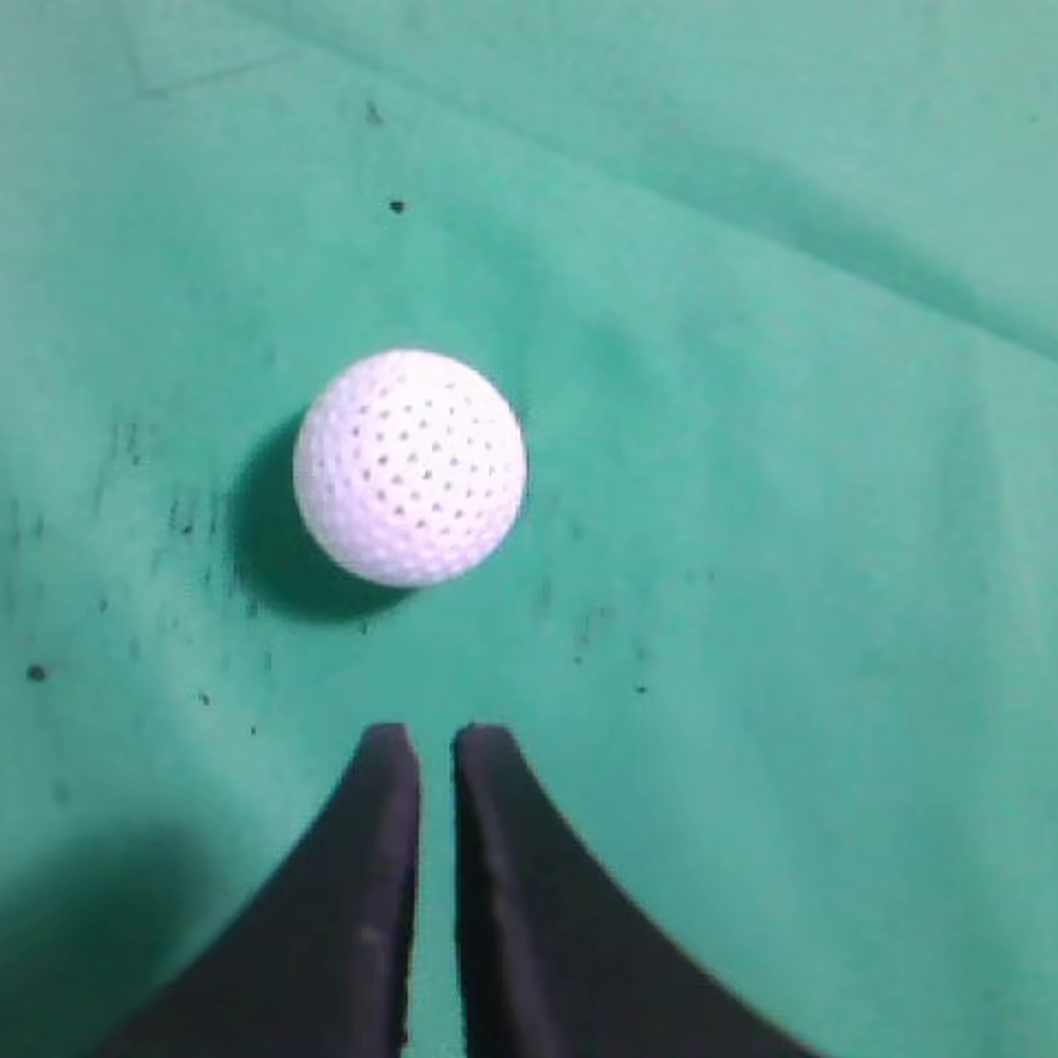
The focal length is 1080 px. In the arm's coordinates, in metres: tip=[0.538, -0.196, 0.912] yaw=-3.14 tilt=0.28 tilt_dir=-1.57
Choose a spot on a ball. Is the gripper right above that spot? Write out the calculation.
Ball: pixel (411, 468)
Spot straight below the gripper: (419, 587)
Error right in the image ≈ -0.001 m
Error up in the image ≈ 0.020 m
Image right, in the arm's axes = (cos(yaw), sin(yaw)) = (cos(-3.14), sin(-3.14)) = (-1.000, -0.002)
Image up, in the arm's axes = (-sin(yaw), cos(yaw)) = (0.002, -1.000)
Move = error right * image right + error up * image up = -0.001 * (-1.000, -0.002) + 0.020 * (0.002, -1.000) = (0.001, -0.020) m
Goal = tip + move = (0.538, -0.196) + (0.001, -0.020) = (0.539, -0.216) m
Distance to move = sqrt(0.001^2 + (-0.020)^2) = 0.02002 m
Lined up (within 0.02 m)? 0.02002 >= 0.02, so no
